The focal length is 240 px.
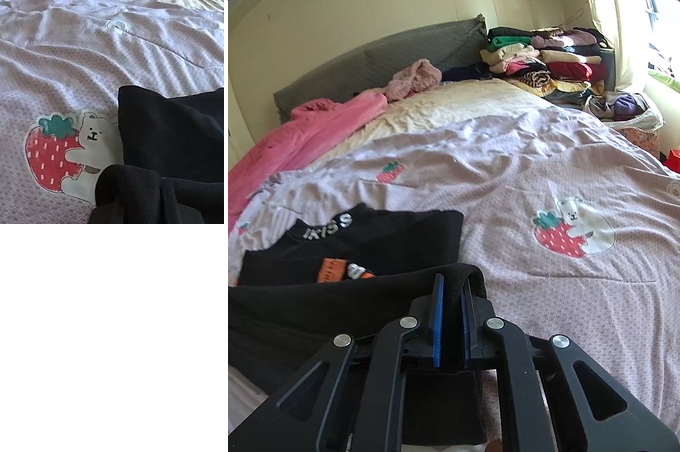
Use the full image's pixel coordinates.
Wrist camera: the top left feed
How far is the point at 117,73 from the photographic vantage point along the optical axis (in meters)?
0.257

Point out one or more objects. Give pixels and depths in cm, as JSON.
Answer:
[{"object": "black shirt", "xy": [222, 139], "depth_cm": 17.2}]

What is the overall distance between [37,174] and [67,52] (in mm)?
161

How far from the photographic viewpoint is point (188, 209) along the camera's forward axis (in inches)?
3.46

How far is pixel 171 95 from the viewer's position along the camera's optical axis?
0.826 feet

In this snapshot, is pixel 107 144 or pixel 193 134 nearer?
pixel 193 134

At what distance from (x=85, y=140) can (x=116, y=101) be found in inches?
2.17

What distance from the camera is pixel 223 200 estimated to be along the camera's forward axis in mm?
130

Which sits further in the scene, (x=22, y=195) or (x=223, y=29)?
(x=223, y=29)

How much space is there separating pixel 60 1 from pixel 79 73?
0.241 meters

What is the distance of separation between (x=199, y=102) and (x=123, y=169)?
0.148 meters

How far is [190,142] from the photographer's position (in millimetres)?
170

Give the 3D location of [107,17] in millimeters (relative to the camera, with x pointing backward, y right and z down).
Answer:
(-354, -9, -145)

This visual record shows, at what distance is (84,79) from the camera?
9.72 inches

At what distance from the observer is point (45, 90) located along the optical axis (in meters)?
0.231

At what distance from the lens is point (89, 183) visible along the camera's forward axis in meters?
0.170

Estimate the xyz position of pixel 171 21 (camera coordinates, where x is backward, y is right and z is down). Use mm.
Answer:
(-361, 92, -148)

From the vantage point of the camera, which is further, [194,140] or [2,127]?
[2,127]
